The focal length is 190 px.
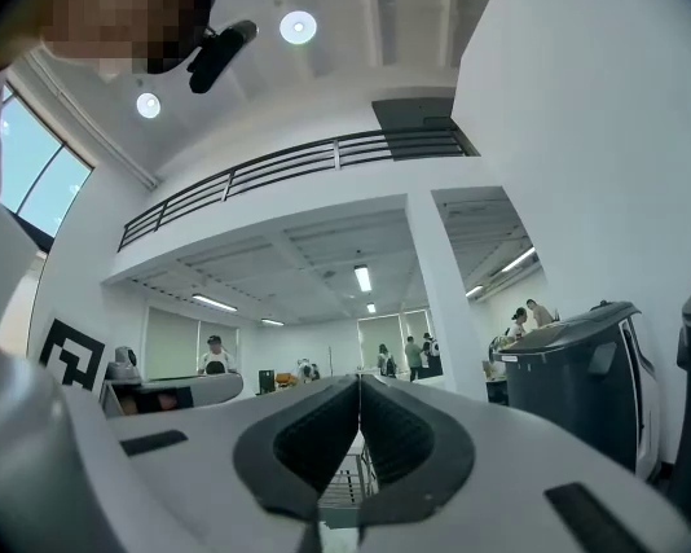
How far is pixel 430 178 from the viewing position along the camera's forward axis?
1.60 meters

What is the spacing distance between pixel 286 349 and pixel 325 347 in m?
1.17

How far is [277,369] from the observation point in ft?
17.30

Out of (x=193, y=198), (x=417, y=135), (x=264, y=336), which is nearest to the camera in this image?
(x=417, y=135)

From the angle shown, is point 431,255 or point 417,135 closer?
point 431,255

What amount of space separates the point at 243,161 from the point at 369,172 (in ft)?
7.14

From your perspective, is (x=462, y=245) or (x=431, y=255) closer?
(x=431, y=255)

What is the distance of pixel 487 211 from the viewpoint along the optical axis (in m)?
2.17

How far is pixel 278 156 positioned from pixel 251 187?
58.5cm

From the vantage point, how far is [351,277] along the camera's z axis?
12.802 feet

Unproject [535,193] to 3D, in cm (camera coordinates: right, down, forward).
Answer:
(147.6, -66.3, 107.8)

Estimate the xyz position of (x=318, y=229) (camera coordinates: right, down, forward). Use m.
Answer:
(-0.324, -0.564, 2.334)

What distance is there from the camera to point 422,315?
5.49 meters

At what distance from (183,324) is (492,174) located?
22.255 ft

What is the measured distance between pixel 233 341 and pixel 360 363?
4.00 m

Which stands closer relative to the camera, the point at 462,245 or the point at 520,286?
the point at 462,245

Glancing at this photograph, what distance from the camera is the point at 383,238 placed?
2662 millimetres

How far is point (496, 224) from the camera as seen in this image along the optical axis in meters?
2.47

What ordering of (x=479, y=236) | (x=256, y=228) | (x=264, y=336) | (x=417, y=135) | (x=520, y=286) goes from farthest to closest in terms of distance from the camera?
1. (x=264, y=336)
2. (x=520, y=286)
3. (x=479, y=236)
4. (x=417, y=135)
5. (x=256, y=228)

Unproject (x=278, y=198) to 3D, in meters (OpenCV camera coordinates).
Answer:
(-0.659, -0.759, 1.813)

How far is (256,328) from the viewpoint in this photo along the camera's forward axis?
18.987 ft

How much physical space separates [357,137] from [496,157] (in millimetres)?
1673

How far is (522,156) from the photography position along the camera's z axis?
109.2 centimetres
